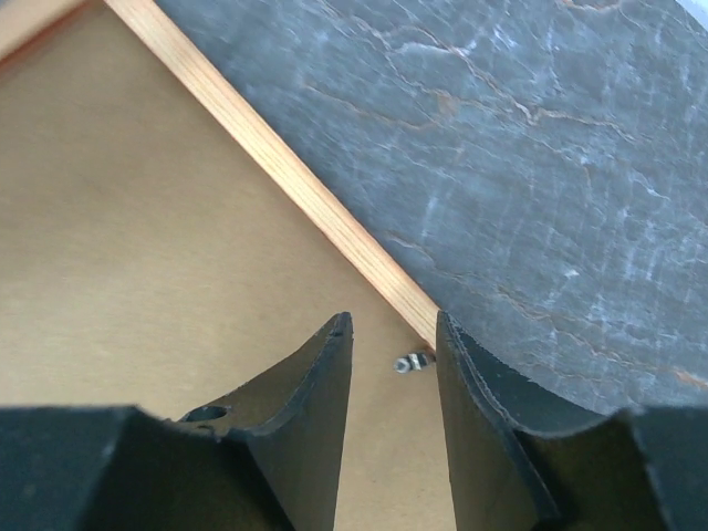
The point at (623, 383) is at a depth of 23.5 cm.
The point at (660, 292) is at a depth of 24.0 cm.
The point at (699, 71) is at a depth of 24.7 cm.
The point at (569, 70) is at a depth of 23.7 cm.
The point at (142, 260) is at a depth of 20.4 cm.
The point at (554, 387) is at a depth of 23.1 cm.
